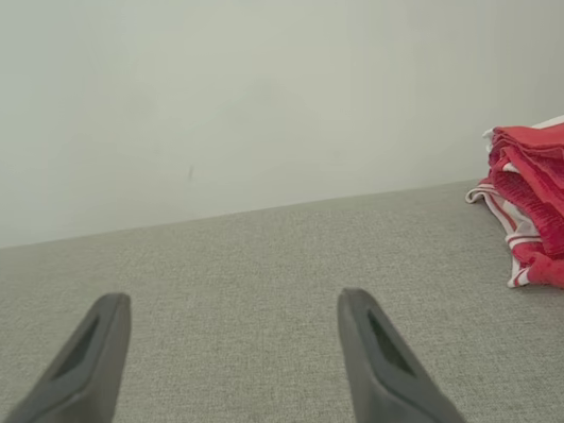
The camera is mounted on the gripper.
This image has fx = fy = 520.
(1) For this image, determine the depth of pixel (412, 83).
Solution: 61.7 centimeters
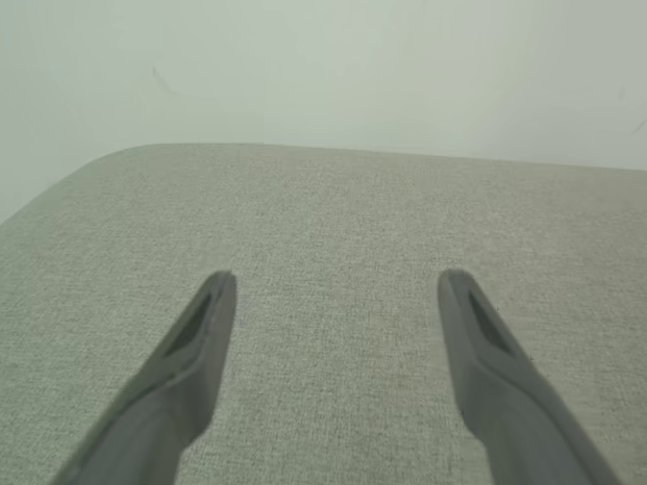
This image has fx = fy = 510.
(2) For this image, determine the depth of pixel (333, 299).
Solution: 28.0 centimeters
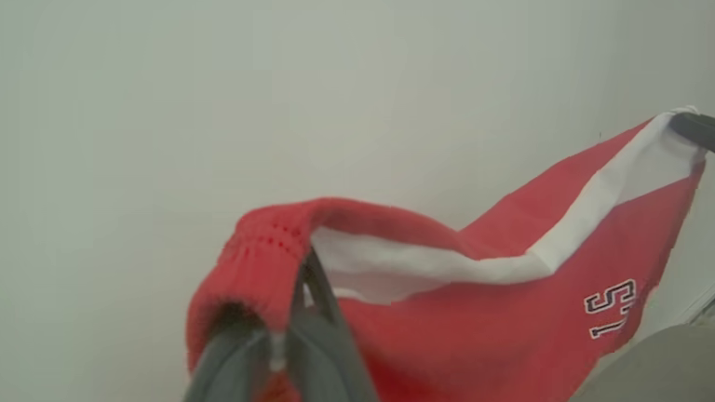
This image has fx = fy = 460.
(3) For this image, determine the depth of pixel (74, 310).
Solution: 20.9 centimeters
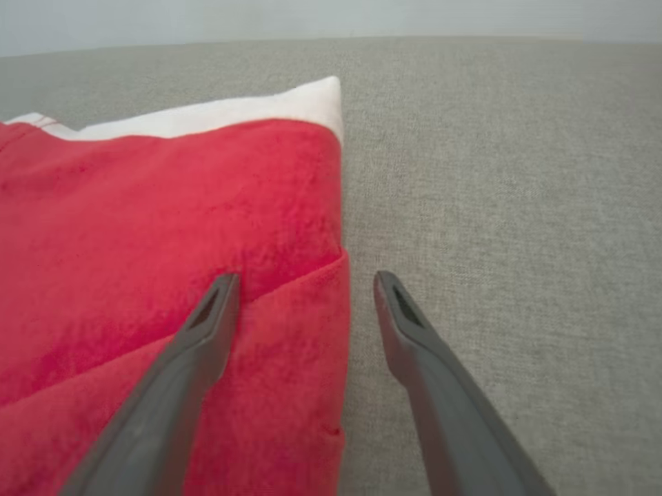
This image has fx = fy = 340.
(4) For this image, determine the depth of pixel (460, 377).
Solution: 7.1 centimeters
